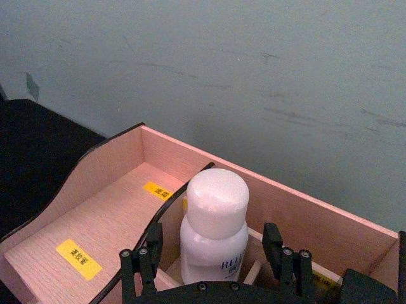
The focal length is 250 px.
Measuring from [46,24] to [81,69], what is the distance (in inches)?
4.24

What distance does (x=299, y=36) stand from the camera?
0.798 ft

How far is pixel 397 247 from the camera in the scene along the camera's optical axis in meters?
0.176

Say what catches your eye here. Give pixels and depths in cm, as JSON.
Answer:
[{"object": "bottle", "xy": [215, 222], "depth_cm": 13.5}]

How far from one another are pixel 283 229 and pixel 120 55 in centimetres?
35.1

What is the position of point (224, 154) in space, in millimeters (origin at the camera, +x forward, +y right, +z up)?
(373, 34, -3)

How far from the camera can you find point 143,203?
0.894 ft

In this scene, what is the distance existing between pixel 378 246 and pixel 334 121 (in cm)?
12.8

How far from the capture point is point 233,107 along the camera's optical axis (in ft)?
1.067

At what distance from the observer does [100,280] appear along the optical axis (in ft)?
0.663

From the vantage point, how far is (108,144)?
10.70 inches

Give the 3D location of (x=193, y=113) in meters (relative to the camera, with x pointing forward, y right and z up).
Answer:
(0.370, -0.011, 0.058)

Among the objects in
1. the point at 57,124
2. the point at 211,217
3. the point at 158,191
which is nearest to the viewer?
the point at 211,217

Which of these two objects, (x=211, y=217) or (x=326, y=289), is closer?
(x=211, y=217)

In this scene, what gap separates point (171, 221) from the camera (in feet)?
0.724

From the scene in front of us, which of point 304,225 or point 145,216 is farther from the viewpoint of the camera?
point 145,216

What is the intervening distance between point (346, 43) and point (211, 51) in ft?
0.481

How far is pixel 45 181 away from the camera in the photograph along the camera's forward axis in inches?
16.60
